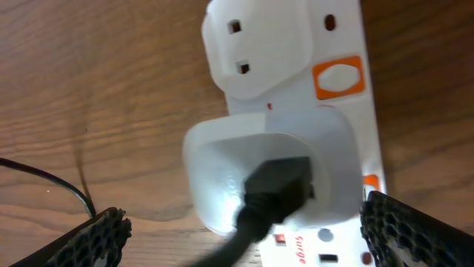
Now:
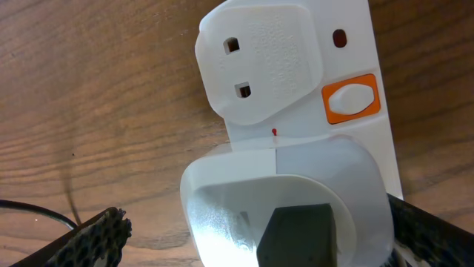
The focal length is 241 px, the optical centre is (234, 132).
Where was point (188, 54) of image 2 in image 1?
[196, 38]
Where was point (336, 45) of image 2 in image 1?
[326, 28]
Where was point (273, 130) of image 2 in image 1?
[268, 104]
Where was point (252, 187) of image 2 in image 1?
[245, 143]
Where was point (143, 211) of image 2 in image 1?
[147, 184]
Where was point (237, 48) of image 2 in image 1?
[239, 29]
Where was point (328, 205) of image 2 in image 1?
[307, 157]
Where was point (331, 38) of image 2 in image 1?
[322, 22]
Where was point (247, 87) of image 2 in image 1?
[247, 65]
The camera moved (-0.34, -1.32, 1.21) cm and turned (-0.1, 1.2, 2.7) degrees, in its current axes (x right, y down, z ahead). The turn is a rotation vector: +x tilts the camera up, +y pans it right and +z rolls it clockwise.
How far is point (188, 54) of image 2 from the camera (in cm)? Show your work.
Match in image 1: (196, 38)
Lens distortion: small
Corrected for the turn = (196, 38) rotated by (0.1, -1.2, -2.7) degrees = (186, 39)
Disparity in y = 39 − 54 = -15 px
Pixels from centre = 39 − 132 = -93 px
Depth = (focal length × move down − pixels from centre × move ahead) ÷ disparity = (241 × (-1.32) − (-93) × 1.21) ÷ (-15) = (-318.12 − (-112.53)) ÷ (-15) = -205.59 ÷ (-15) = 13.7 cm
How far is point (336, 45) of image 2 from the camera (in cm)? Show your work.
Match in image 1: (326, 28)
Lens distortion: small
Corrected for the turn = (326, 28) rotated by (0.1, -1.2, -2.7) degrees = (315, 24)
Disparity in x = 315 − 336 = -21 px
Pixels from centre = 315 − 234 = 81 px
Depth = (focal length × move right − pixels from centre × move ahead) ÷ disparity = (241 × (-0.34) − 81 × 1.21) ÷ (-21) = (-81.94 − 98.01) ÷ (-21) = -179.95 ÷ (-21) = 8.6 cm
